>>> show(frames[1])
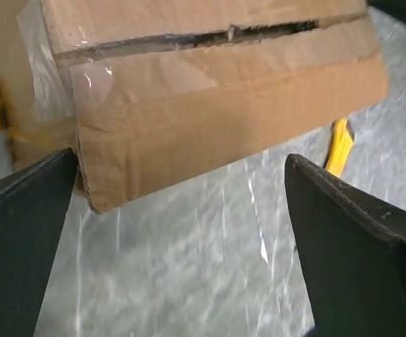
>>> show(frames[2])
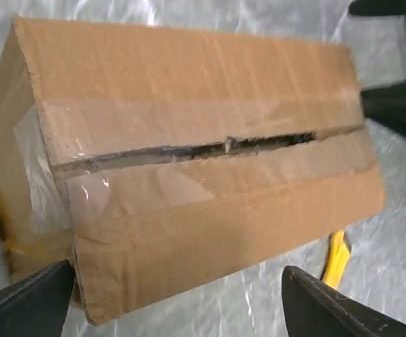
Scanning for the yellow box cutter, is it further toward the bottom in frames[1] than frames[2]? no
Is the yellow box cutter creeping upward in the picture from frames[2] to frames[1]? yes
